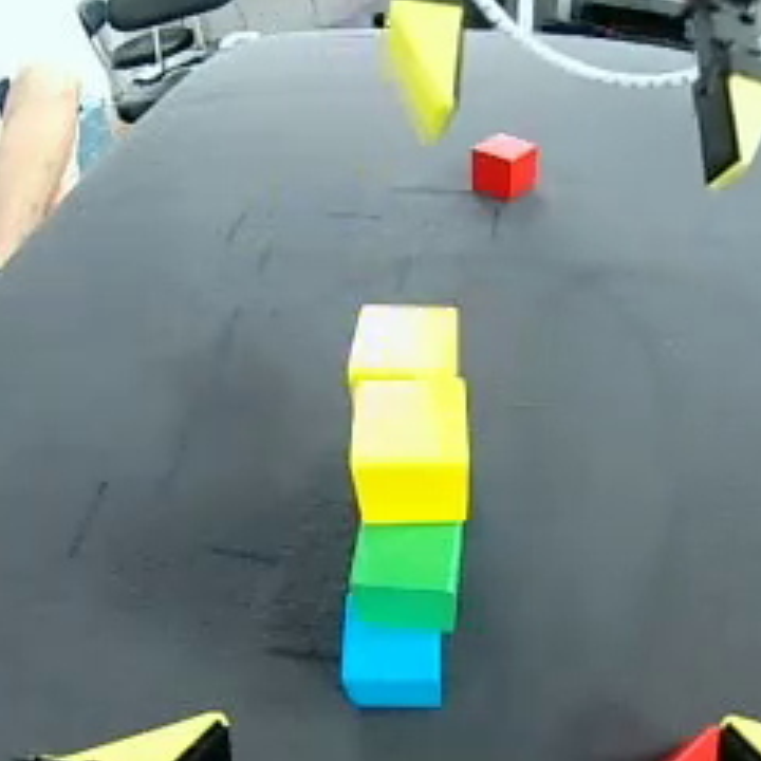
<question>When painting this scene from back to front, would the red cube at 508,160 be painted after the green cube at 410,562?</question>
<answer>No.</answer>
<question>If an editor dragged the two together until they overlapped, respecting occlusion by depth, which of the green cube at 410,562 or the red cube at 508,160 would stay fully visible?</question>
<answer>The green cube.</answer>
<question>Viewed upside down, would the red cube at 508,160 look lower in the photo than the green cube at 410,562?</question>
<answer>Yes.</answer>
